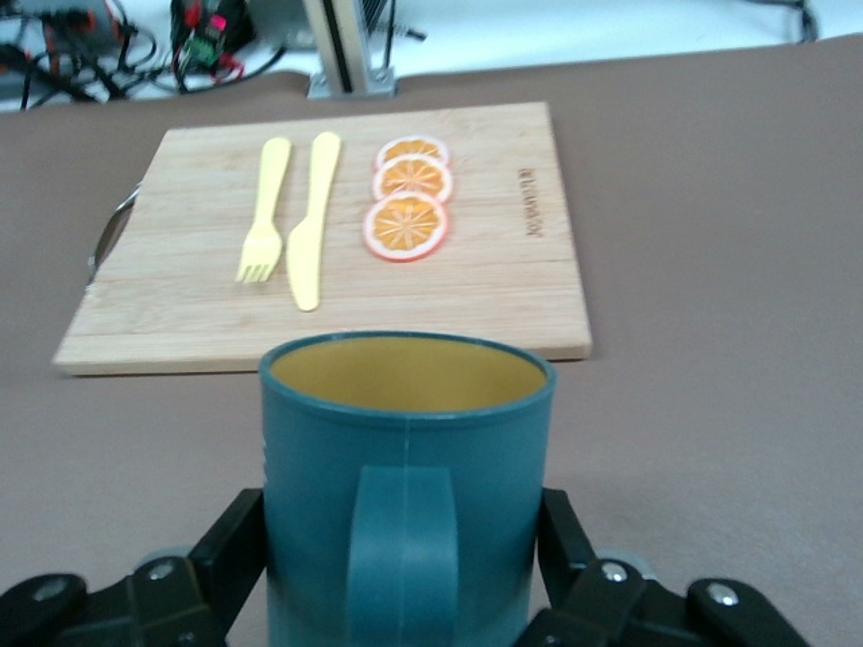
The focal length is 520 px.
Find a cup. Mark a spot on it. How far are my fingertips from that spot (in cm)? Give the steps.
Where the fingertips would meet: pixel (403, 526), depth ~ 16.4 cm
Cup: pixel (406, 438), depth ~ 10.6 cm
Forward = object depth - fingertip depth = 10.6 - 16.4 = -5.8 cm
Right of the fingertips ~ 0.4 cm
Down from the fingertips ~ -4.0 cm
Distance = sqrt(forward**2 + right**2 + down**2) = sqrt((-5.8)**2 + 0.4**2 + (-4.0)**2) = 7.1 cm
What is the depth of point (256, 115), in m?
0.48
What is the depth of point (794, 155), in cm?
38.7
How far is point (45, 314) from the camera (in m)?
0.36
